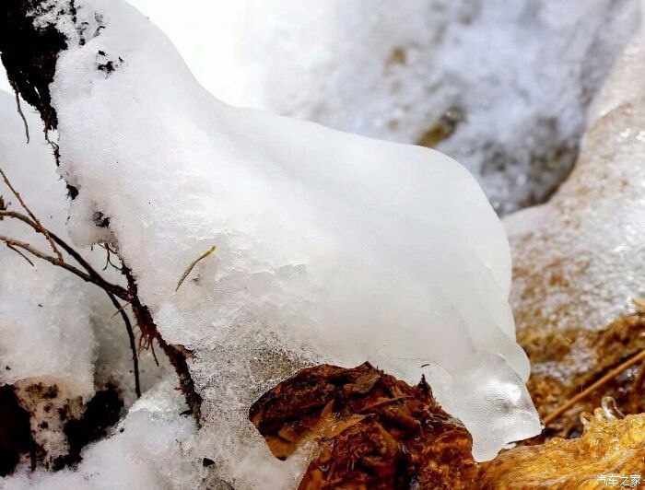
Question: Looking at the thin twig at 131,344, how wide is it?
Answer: about 0.4cm

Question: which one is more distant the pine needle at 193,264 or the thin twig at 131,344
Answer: the thin twig

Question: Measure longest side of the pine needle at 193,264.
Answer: about 3.8cm

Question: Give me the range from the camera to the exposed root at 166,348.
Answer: about 57.6cm

